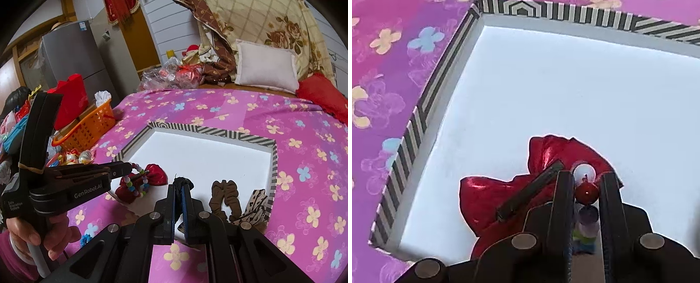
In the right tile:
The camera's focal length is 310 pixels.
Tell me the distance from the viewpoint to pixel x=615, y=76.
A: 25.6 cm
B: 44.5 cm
A
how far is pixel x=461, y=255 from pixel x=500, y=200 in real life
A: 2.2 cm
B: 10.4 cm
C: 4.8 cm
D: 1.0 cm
C
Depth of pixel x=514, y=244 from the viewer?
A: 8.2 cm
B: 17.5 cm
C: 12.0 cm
A
